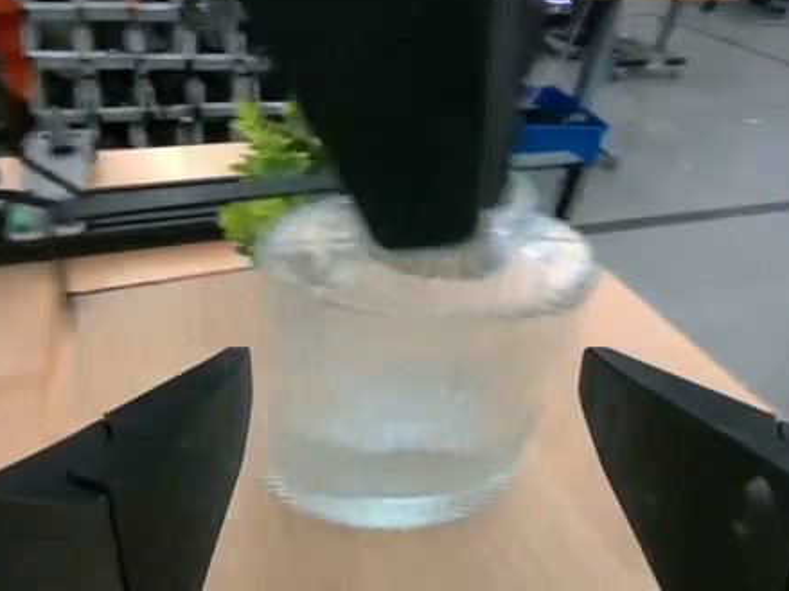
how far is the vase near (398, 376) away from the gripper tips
0.2 inches

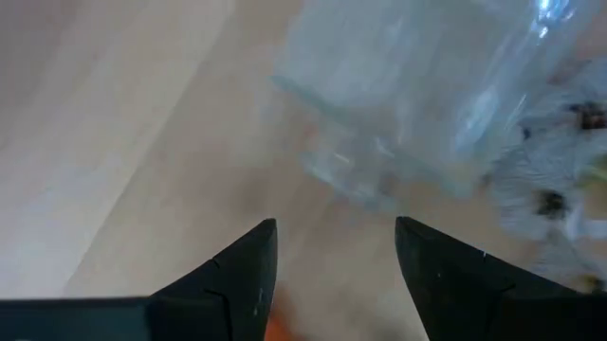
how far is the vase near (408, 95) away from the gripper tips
2.1 inches

